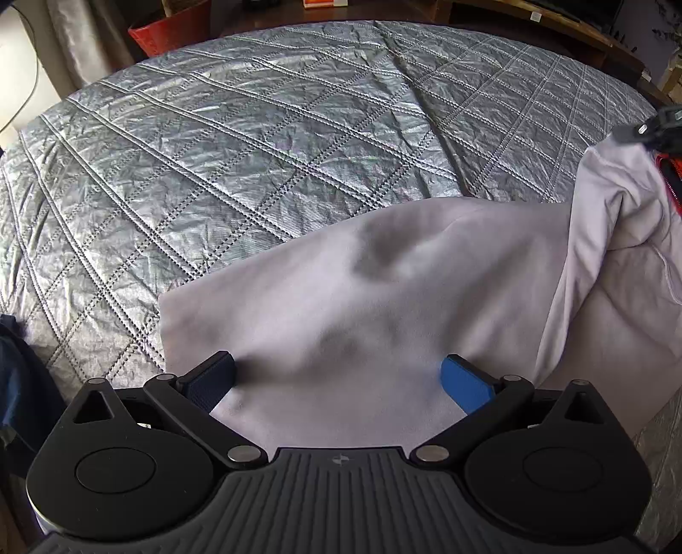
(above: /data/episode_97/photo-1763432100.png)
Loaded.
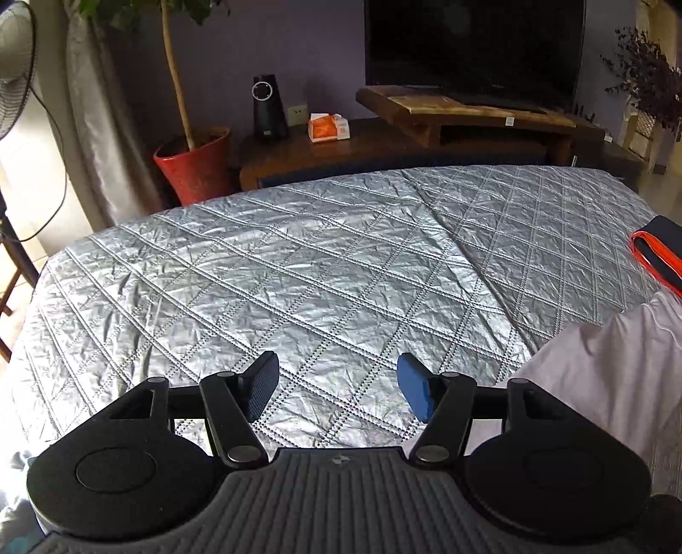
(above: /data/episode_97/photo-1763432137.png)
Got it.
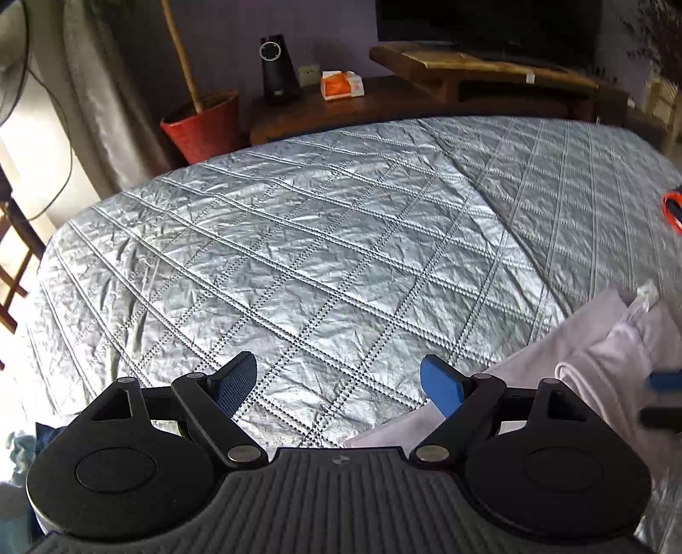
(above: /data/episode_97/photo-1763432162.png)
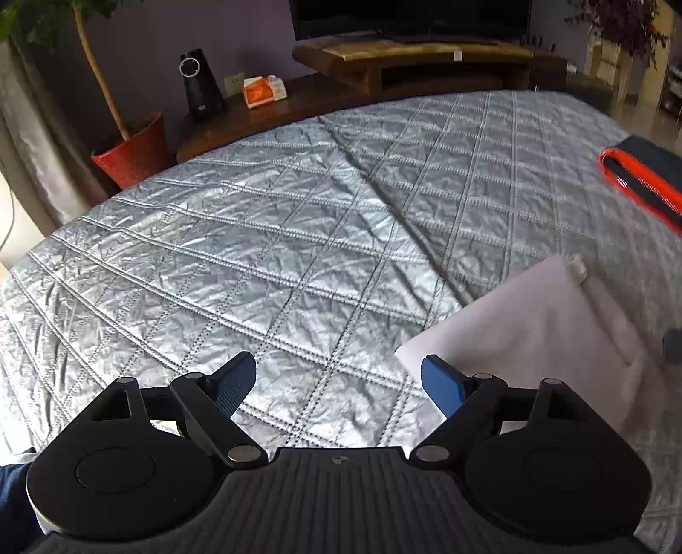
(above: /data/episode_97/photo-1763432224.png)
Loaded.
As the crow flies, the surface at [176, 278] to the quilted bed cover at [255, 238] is 86 mm.
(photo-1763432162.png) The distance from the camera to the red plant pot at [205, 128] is 753 mm.
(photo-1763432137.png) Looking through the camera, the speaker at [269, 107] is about 926 mm away.
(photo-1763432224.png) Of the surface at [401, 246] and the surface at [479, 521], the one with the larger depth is the surface at [401, 246].
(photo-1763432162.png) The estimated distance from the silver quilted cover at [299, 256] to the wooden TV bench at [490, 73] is 941 mm.
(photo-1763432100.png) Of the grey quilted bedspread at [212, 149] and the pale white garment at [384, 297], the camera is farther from the grey quilted bedspread.
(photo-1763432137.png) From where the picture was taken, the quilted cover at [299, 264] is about 364 mm away.
